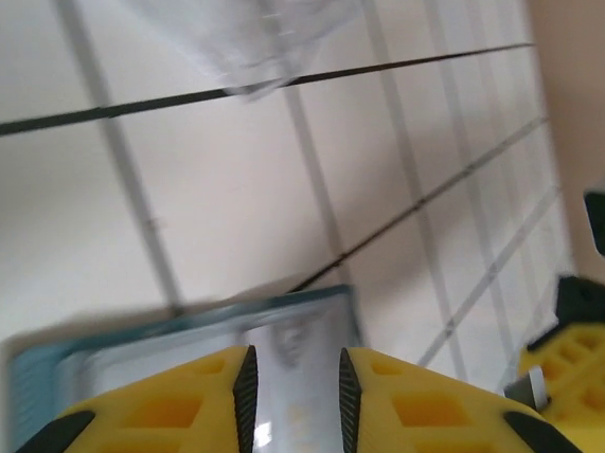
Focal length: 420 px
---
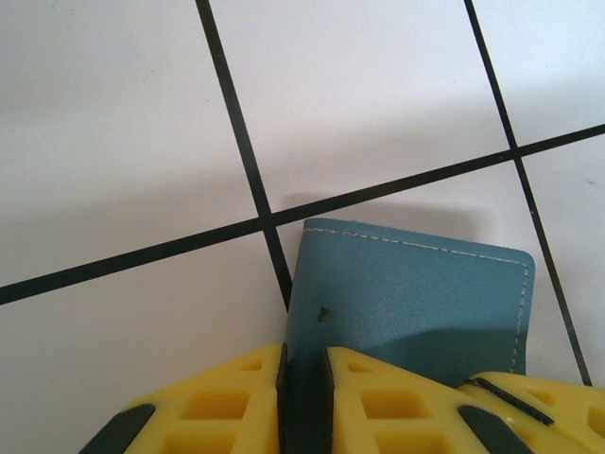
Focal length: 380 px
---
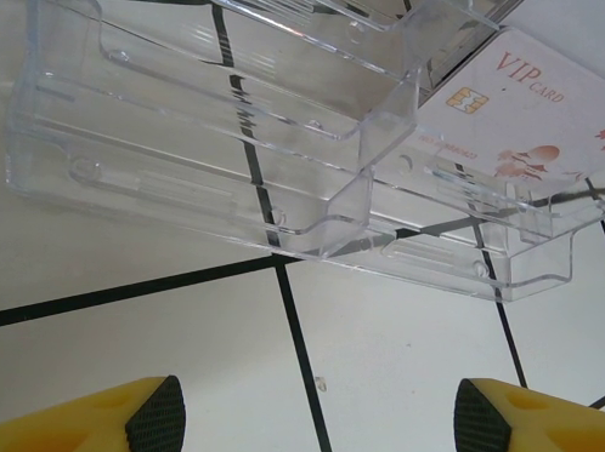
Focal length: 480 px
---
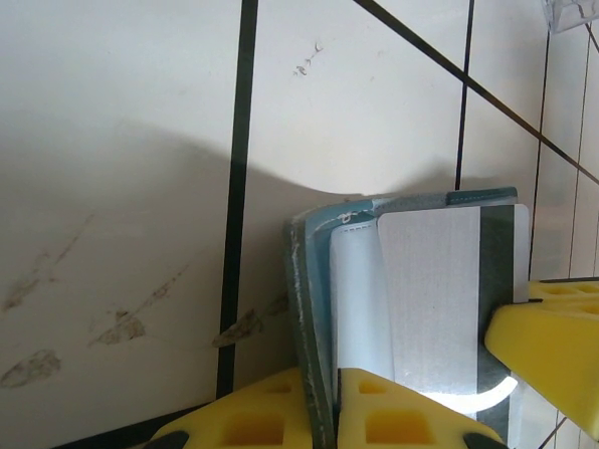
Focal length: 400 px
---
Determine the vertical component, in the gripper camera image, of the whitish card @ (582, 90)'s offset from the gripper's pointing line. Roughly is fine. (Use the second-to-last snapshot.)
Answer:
44mm up.
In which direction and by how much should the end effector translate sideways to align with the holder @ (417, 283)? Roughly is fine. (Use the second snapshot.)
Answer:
28mm to the right.
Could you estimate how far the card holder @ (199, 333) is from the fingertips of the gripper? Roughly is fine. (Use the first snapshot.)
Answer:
84mm.
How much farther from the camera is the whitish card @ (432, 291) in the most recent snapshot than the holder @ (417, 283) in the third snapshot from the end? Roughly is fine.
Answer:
24mm.
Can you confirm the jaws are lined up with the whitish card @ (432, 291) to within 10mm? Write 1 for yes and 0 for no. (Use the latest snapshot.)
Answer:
0
